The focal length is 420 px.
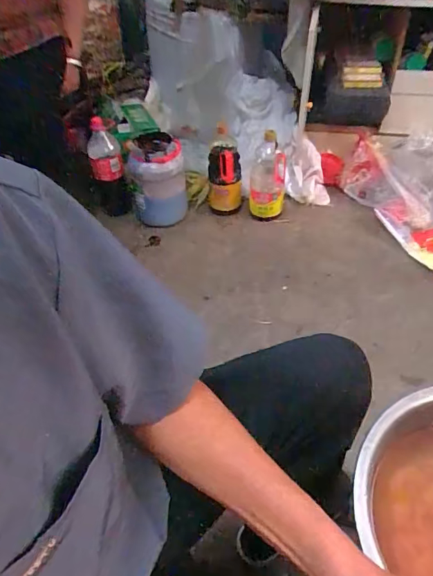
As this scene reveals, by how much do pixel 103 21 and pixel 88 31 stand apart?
0.060 metres

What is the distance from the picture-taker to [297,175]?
1467mm

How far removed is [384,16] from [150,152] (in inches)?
29.17

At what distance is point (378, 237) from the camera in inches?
51.60

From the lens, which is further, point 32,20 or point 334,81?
point 334,81

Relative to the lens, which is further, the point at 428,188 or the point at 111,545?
the point at 428,188

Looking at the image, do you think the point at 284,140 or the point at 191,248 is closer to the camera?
the point at 191,248

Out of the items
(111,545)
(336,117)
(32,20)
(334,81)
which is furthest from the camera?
(336,117)

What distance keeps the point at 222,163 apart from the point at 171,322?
3.305 feet

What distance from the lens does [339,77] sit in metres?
1.334

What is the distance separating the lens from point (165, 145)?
3.955 feet

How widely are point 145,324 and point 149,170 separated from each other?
3.185 ft

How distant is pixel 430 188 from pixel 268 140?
51.0 centimetres

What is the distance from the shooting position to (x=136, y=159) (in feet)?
3.934

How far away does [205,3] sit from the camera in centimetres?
129.4

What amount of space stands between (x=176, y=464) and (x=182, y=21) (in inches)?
57.35

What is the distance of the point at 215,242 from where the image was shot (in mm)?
1278

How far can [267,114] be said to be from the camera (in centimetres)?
144.2

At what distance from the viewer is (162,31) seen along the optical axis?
4.791ft

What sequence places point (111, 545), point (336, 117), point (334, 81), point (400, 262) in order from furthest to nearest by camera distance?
point (336, 117) → point (334, 81) → point (400, 262) → point (111, 545)

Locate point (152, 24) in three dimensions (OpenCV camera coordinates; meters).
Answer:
(-0.224, -0.924, 1.467)

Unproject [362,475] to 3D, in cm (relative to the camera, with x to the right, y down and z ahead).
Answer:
(17.9, 23.0, 51.4)

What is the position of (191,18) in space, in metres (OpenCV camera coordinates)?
(-0.081, -0.870, 1.349)
